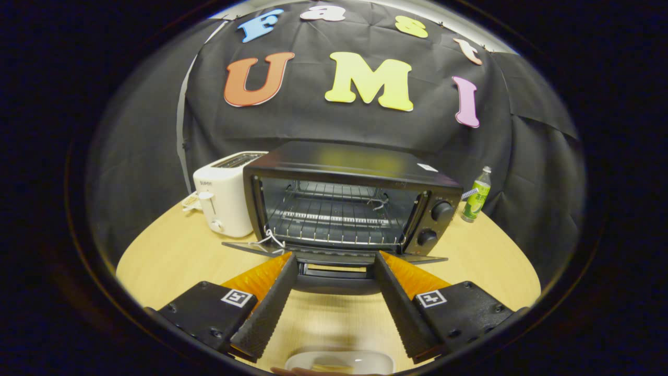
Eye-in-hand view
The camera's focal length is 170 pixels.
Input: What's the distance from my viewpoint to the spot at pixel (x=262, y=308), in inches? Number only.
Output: 2.5
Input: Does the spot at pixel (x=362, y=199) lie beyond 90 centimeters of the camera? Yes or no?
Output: No.
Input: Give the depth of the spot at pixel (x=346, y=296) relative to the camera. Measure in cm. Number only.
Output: 22.4
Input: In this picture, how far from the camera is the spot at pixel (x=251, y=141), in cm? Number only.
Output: 57.3
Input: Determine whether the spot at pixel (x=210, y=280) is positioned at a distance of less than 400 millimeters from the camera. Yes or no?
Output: Yes.
